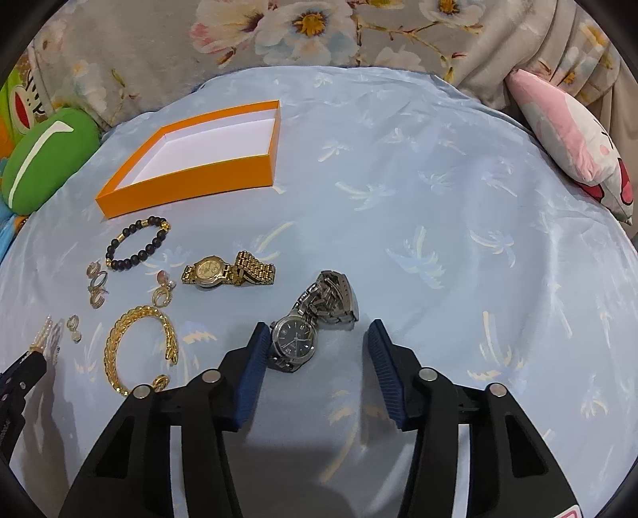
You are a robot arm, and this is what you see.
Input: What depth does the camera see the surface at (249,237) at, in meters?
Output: 0.173 meters.
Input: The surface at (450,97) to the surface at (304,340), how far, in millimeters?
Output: 630 millimeters.
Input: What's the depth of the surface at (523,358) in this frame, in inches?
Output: 4.1 inches.
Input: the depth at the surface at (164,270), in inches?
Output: 6.1 inches.
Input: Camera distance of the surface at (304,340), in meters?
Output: 0.114 meters.
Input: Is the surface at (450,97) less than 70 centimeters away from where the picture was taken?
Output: Yes.
